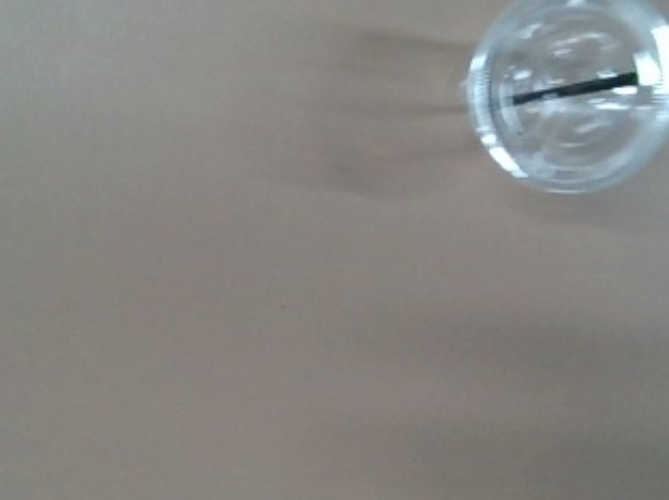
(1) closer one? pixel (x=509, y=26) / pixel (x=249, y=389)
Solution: Pixel (x=509, y=26)
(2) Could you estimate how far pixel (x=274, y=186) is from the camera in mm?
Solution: 536mm
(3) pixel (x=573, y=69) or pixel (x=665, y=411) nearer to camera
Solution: Pixel (x=573, y=69)
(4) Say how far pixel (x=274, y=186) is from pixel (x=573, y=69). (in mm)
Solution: 207mm
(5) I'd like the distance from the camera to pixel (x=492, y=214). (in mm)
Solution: 544mm
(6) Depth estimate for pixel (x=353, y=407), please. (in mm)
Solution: 560mm
